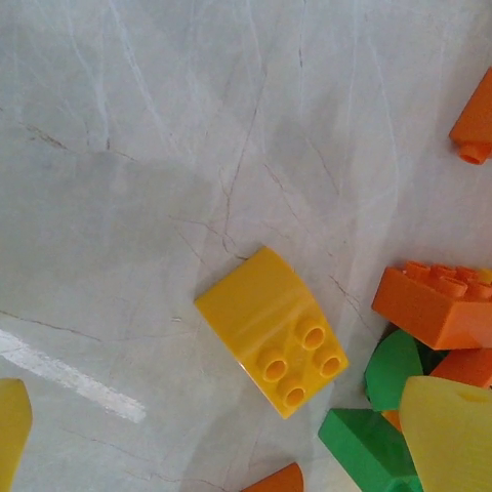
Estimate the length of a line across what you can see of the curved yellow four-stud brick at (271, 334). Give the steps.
True span ≈ 3.1 cm
Opposite edges: (238, 361), (315, 300)
Span in the image = √((315 - 238)² + (361 - 300)²) = 98 px
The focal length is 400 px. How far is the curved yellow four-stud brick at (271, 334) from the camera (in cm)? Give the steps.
Distance from the camera = focal length × true span / span in the image = 400 × 3.1 / 98 = 12.7 cm
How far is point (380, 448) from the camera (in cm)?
16.4
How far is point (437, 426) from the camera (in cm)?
7.9
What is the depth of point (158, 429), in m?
0.147
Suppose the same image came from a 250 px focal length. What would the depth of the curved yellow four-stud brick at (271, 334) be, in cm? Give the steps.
Distance from the camera = focal length × true span / span in the image = 250 × 3.1 / 98 = 7.9 cm
